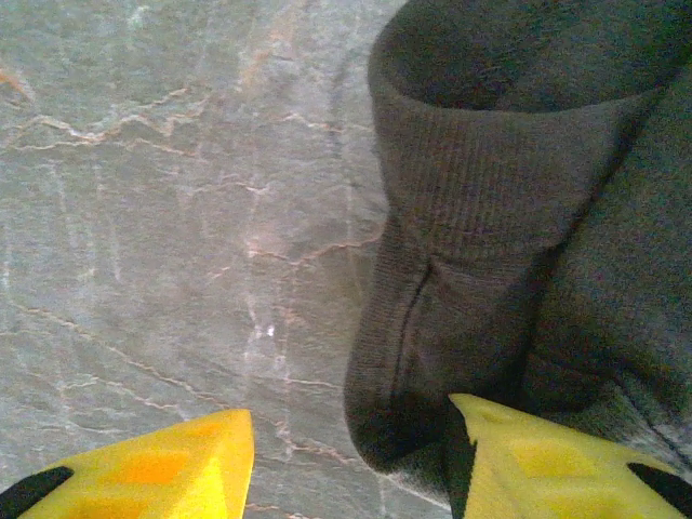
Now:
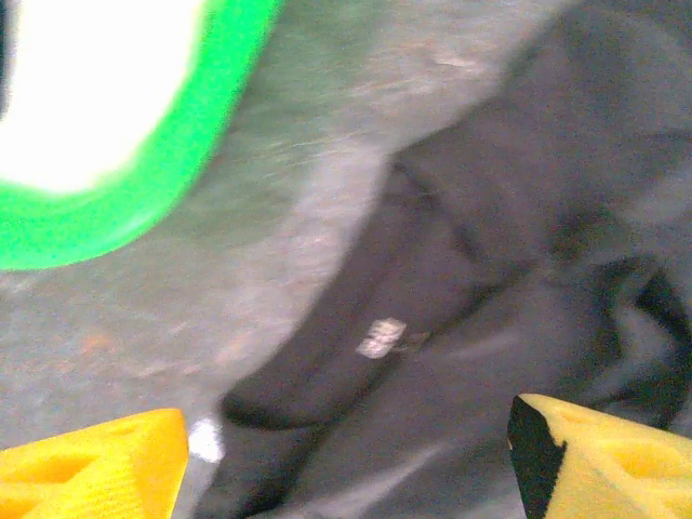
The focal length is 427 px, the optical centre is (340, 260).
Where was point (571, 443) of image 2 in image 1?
on the gripper
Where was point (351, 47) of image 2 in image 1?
out of view
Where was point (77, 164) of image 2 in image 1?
out of view
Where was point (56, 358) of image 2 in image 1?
out of view
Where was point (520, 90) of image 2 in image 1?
out of view
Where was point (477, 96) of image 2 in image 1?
out of view
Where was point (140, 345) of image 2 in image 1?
[74, 72]
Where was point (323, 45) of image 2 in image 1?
out of view
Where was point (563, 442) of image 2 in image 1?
on the gripper
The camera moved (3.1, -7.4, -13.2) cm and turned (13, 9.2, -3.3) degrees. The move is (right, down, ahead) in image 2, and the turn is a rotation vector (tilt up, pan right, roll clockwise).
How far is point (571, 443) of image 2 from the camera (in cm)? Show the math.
In image 1: it moves with the camera, so can't triangulate
Estimated depth ~ 6.9 cm
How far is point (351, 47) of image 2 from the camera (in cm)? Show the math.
In image 1: out of view, so can't triangulate
Estimated depth ~ 21.7 cm
